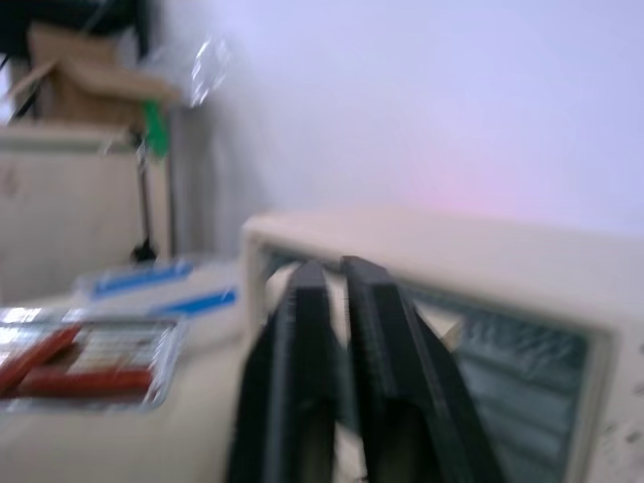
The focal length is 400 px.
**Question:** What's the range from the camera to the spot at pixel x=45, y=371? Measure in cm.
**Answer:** 38.2cm

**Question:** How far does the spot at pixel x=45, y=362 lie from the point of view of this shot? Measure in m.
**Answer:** 0.395m

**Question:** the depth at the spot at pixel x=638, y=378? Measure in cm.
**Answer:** 19.3cm

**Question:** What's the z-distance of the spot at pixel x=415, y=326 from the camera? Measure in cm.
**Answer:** 6.9cm

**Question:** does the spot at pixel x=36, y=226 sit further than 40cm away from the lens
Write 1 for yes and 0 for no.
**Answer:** 1

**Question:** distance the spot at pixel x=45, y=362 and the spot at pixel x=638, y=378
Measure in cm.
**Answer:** 47.9cm

